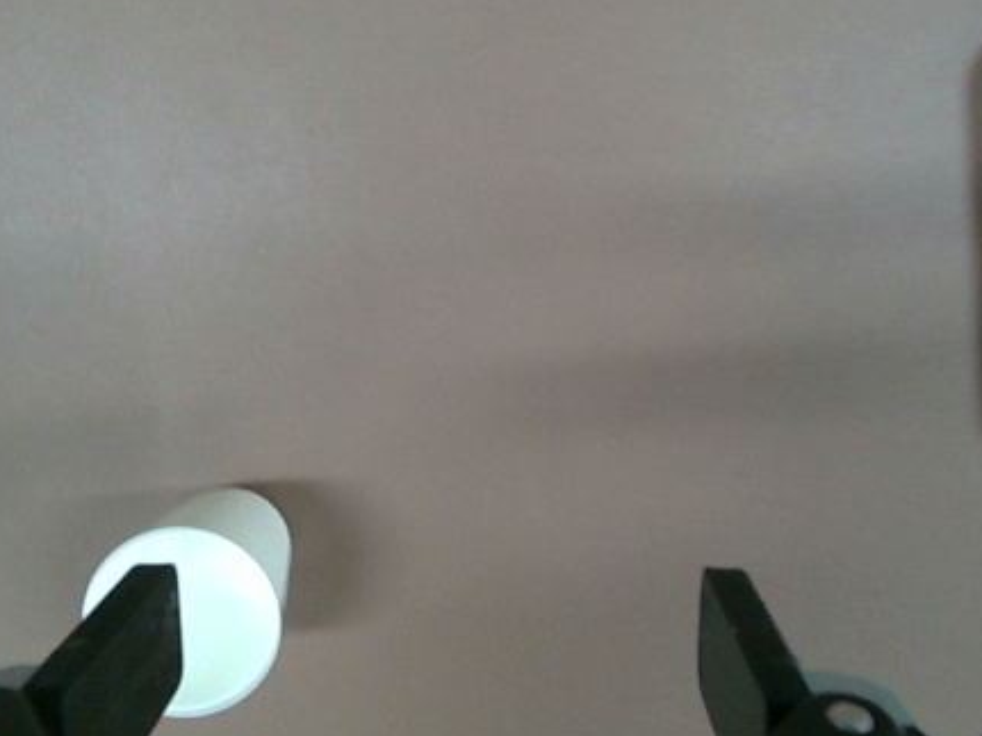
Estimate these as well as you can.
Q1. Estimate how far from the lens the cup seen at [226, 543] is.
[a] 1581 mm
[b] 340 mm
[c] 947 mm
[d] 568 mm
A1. b

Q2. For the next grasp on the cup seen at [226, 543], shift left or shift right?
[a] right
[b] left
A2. b

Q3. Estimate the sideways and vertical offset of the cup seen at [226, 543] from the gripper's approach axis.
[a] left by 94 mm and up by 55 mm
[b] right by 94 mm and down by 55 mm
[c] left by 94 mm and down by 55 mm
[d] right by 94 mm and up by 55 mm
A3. c

